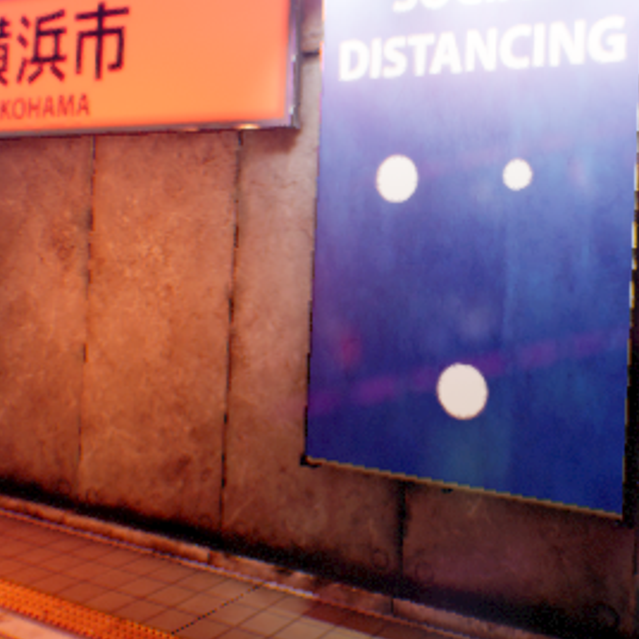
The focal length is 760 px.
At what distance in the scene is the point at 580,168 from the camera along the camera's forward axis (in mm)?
4961

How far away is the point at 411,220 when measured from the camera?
5783mm

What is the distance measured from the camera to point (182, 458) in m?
8.27

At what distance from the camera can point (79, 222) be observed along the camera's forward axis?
9020 millimetres

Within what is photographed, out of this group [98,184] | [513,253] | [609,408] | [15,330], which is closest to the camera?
[609,408]

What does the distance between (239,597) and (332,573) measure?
80cm

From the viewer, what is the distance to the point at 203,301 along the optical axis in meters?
7.98

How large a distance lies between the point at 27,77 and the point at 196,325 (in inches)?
143

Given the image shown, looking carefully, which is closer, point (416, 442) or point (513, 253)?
point (513, 253)

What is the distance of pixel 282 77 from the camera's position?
7109 millimetres

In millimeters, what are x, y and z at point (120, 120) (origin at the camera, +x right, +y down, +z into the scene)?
(-1991, -2110, 8374)

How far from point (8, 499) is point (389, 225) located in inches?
237

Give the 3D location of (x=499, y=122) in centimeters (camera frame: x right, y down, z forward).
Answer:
(131, -144, 530)

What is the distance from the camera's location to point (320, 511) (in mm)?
7268

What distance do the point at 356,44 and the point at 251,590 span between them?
4822mm

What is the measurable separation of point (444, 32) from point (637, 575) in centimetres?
435

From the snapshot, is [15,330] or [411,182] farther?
[15,330]

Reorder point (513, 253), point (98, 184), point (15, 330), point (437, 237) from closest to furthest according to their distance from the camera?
point (513, 253)
point (437, 237)
point (98, 184)
point (15, 330)

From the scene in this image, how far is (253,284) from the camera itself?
300 inches

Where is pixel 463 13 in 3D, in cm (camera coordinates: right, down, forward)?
(107, -230, 542)

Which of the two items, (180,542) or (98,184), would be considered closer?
(180,542)

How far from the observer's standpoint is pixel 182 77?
784 centimetres

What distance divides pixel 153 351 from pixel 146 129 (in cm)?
227
